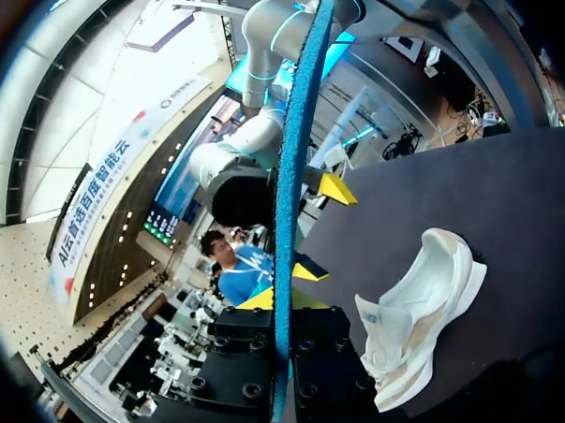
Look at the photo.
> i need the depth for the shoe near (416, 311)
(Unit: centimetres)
21.1 cm
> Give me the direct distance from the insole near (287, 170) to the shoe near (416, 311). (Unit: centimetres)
29.0 cm
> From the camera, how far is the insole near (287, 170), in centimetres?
6.1 cm
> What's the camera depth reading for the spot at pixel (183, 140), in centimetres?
683.4 cm
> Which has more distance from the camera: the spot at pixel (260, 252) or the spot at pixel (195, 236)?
The spot at pixel (195, 236)
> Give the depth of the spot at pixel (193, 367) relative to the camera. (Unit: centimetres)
105.3 cm
